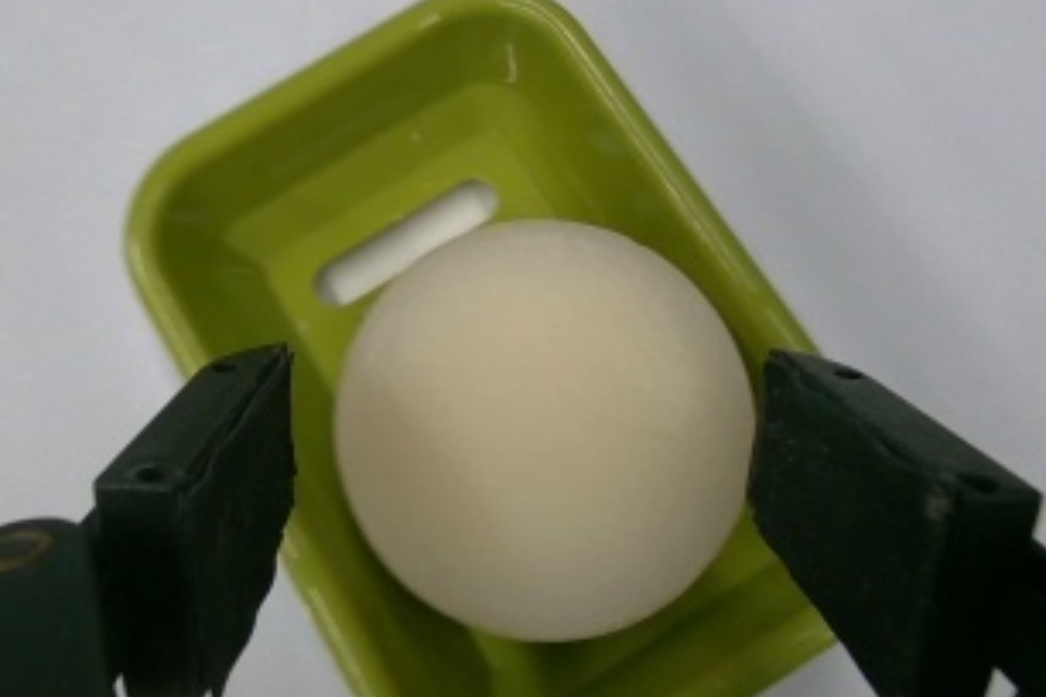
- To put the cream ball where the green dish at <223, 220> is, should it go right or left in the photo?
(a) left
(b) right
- a
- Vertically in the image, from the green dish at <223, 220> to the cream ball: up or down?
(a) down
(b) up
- a
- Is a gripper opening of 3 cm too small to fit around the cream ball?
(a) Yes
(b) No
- a
